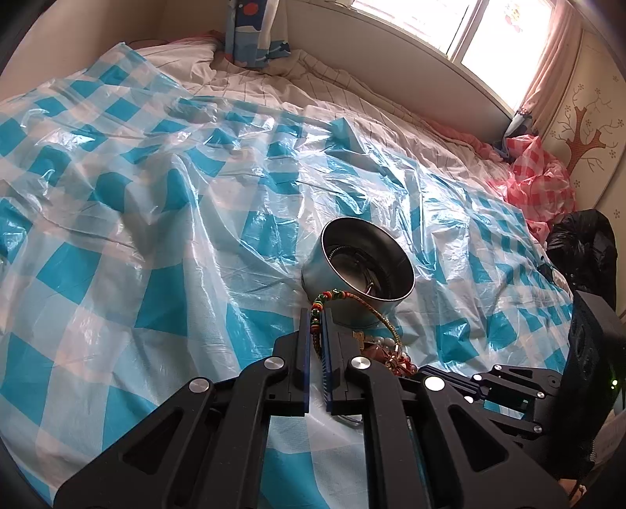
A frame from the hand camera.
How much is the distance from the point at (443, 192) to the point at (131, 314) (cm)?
approximately 62.0 centimeters
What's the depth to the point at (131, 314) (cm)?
approximately 14.3 centimeters
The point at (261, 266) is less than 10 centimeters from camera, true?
no
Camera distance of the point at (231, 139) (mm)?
approximately 362 millimeters
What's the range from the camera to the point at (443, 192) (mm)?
approximately 509 millimeters
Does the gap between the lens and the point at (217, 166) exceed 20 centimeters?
yes
